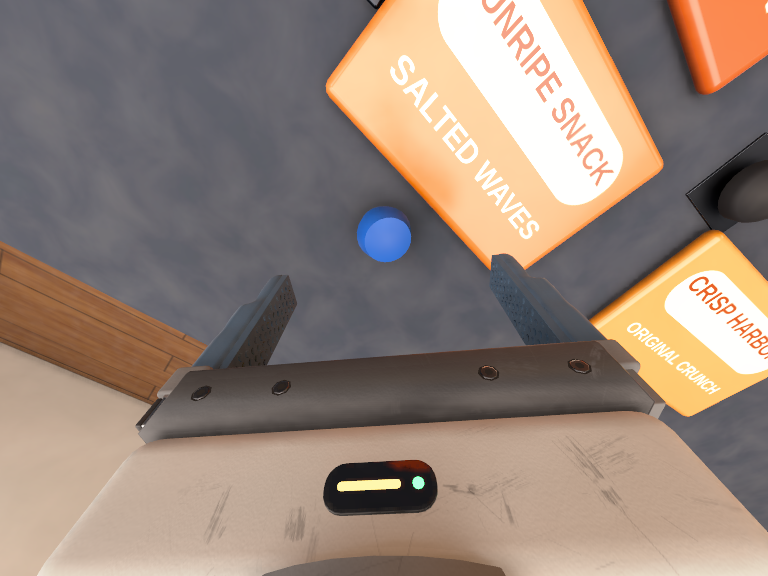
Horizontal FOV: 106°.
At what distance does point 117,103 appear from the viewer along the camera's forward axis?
20.4 centimetres

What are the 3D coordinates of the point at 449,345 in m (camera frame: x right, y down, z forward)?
(0.070, 0.061, 0.310)

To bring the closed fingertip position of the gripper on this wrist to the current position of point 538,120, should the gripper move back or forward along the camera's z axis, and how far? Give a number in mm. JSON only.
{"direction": "forward", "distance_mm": 31}

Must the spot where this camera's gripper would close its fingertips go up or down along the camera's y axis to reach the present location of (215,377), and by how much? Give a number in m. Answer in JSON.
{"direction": "down", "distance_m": 0.028}

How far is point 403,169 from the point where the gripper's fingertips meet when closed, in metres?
0.095

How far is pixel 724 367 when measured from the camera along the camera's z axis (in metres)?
0.301

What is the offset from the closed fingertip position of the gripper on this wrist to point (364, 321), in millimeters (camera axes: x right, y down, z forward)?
(-23, 38, 131)

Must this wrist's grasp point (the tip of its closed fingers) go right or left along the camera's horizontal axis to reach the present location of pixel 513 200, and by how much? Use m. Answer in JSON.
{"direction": "right", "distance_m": 0.095}

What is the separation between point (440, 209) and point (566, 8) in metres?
0.131

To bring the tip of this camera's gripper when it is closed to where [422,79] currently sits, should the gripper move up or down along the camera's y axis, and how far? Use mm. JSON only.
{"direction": "up", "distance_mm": 128}

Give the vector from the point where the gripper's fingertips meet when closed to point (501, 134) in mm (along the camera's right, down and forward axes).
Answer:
(77, -101, 35)

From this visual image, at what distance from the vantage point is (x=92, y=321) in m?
1.272

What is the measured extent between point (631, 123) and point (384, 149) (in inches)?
6.55

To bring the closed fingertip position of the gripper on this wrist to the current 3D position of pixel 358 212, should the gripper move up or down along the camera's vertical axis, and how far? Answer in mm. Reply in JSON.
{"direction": "up", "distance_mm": 58}

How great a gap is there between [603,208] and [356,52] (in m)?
0.208

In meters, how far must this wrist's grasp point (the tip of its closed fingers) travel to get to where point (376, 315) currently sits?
0.132

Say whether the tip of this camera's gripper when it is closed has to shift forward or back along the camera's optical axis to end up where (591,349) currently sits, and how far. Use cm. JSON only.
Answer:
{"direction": "back", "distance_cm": 9.2}

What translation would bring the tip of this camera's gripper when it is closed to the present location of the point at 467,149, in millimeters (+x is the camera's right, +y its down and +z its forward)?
(55, -93, 40)

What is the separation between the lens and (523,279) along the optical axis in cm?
12.8

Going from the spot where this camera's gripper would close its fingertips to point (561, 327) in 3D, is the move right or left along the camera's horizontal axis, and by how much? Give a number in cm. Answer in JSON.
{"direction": "right", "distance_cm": 5.7}
